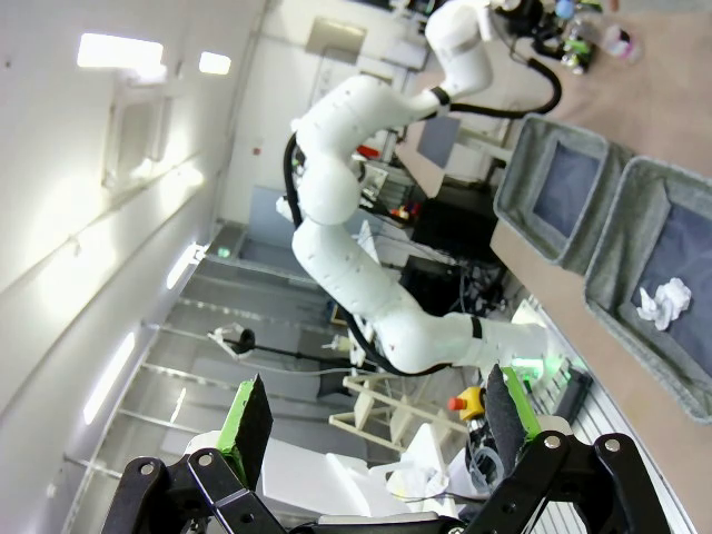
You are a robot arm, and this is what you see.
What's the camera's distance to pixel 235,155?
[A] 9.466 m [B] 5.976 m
B
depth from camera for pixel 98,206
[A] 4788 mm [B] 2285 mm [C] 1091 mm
B
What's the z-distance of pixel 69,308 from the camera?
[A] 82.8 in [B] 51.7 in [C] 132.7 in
A
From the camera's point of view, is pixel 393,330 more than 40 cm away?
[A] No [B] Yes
B
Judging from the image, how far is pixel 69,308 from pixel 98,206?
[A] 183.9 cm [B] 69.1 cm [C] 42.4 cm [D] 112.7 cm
B
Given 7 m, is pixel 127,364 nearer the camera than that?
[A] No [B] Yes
B
